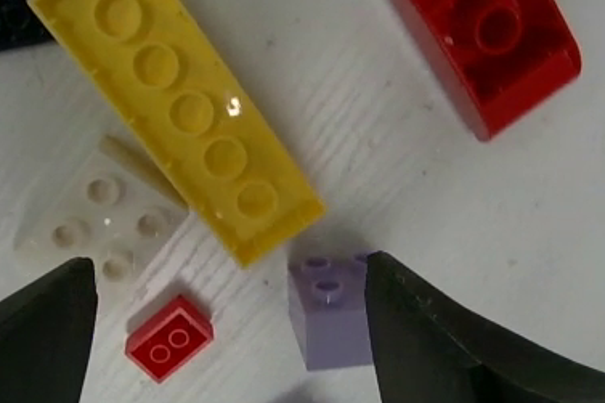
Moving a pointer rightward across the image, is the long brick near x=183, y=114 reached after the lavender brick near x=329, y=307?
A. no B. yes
A
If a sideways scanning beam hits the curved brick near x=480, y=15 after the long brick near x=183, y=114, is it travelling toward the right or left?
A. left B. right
B
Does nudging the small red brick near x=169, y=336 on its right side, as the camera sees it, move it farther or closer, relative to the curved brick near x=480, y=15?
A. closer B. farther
B
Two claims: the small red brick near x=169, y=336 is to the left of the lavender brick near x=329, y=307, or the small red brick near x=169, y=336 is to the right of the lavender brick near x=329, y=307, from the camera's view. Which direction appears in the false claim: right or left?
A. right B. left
A
